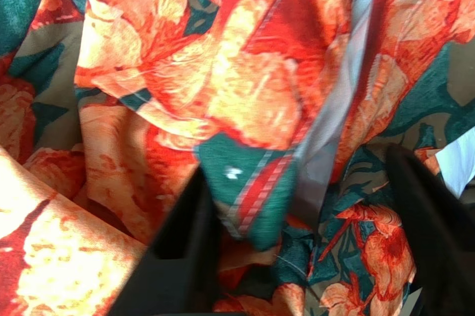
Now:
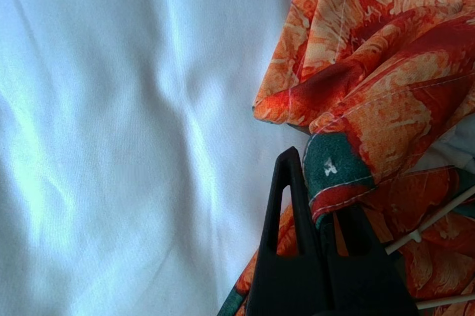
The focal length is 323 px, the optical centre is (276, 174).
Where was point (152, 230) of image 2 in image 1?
out of view
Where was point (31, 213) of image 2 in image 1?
out of view
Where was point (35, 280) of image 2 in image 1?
out of view
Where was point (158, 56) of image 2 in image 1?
out of view
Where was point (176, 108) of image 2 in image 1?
out of view
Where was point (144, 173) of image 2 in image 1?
out of view
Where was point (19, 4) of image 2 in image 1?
out of view
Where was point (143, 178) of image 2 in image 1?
out of view
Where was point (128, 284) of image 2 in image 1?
out of view
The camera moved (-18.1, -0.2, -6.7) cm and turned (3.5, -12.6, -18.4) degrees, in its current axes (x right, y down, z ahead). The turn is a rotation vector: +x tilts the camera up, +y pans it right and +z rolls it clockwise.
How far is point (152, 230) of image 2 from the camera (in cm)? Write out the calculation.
Same point in image 1: out of view, so can't triangulate
Estimated depth ≈ 13.6 cm
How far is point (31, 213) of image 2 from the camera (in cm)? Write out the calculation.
Same point in image 1: out of view, so can't triangulate
Estimated depth ≈ 11.7 cm
